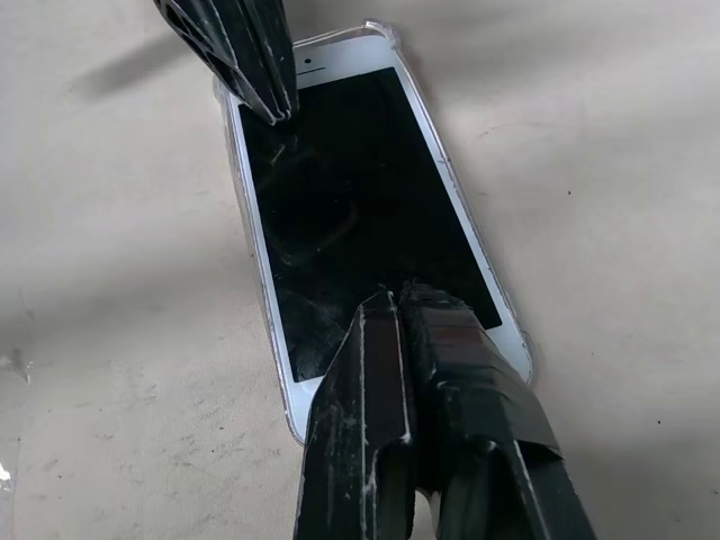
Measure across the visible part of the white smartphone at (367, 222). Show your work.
Real size ~ 5.7 cm
Opposite edges: (252, 254), (463, 197)
Apparent size = sqrt((463 - 252)**2 + (254 - 197)**2) = 219 px
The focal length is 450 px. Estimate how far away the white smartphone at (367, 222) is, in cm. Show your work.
Depth = focal length * real size / apparent size = 450 * 5.7 / 219 = 11.7 cm
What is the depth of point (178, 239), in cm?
11.9
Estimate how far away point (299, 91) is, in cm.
12.9
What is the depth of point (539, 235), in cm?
11.2
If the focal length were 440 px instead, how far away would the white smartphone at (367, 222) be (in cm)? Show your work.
Depth = focal length * real size / apparent size = 440 * 5.7 / 219 = 11.5 cm
